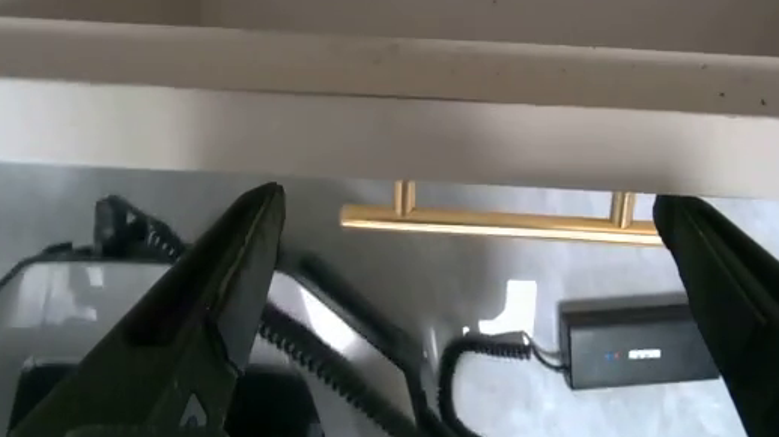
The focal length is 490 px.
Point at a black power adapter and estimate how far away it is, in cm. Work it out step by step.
Location: (630, 340)
Endpoints: (634, 297), (641, 384)
Size in the image = √((641 − 634)² + (384 − 297)²) = 87 px
Physical size ≈ 12.6 cm
Distance from the camera = focal length × physical size / size in the image = 490 × 12.6 / 87 = 71.0 cm
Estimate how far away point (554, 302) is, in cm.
73.5
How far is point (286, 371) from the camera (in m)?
0.471
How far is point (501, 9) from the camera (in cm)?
28.0
